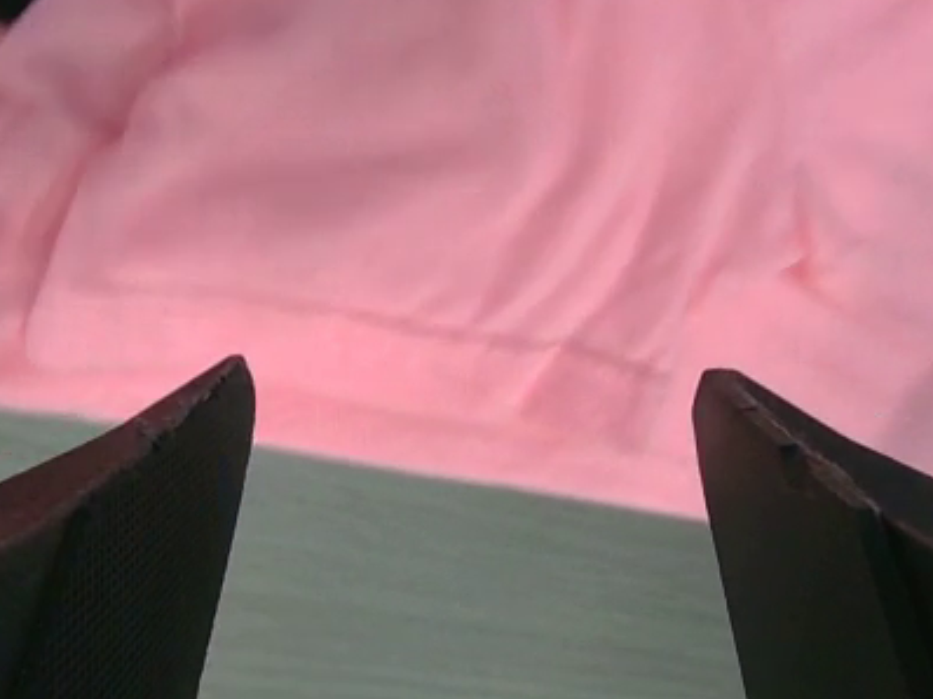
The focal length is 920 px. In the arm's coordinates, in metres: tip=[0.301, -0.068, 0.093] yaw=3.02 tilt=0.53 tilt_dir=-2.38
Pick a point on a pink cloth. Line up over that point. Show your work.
Pink cloth: at (512, 69)
Going straight down, the gripper lands at: (369, 213)
Error right in the picture: about 0.036 m
Error up in the picture: about 0.029 m
Picture right, in the arm's axes = (cos(yaw), sin(yaw)) = (cos(3.02), sin(3.02)) = (-0.993, 0.121)
Picture up, in the arm's axes = (-sin(yaw), cos(yaw)) = (-0.121, -0.993)
Move = error right * picture right + error up * picture up = 0.036 * (-0.993, 0.121) + 0.029 * (-0.121, -0.993) = (-0.039, -0.024) m
Target = tip + move = (0.301, -0.068) + (-0.039, -0.024) = (0.262, -0.092) m
Length of the move = sqrt((-0.039)^2 + (-0.024)^2) = 0.046 m
Lined up before moving (within 0.02 m)? 0.046 >= 0.02, so no
